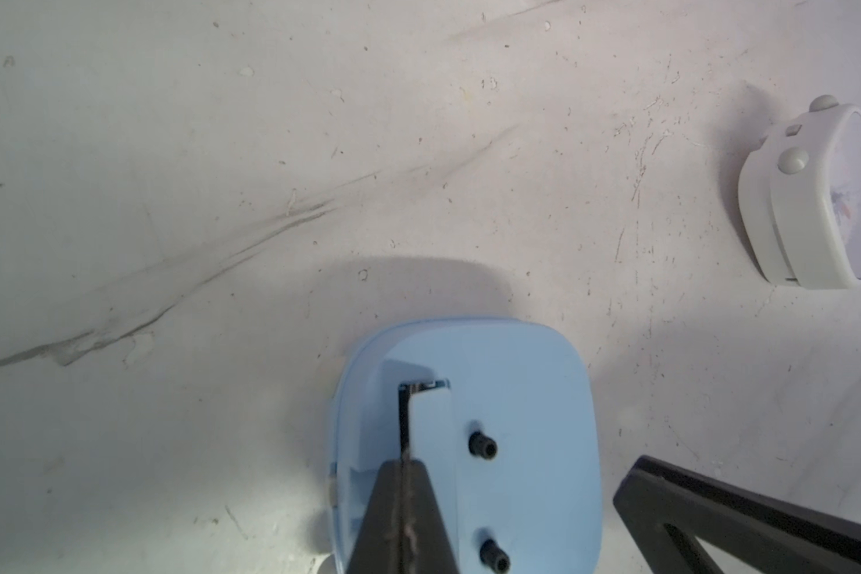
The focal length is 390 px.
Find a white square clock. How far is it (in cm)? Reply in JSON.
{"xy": [812, 196], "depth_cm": 21.1}
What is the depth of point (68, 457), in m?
0.113
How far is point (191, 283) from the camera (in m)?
0.130
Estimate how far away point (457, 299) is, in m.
0.167
